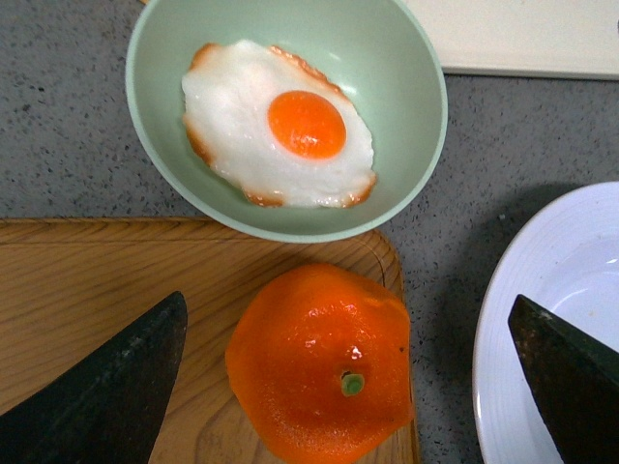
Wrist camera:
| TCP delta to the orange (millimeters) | left by 5; down by 31; forward by 9 |
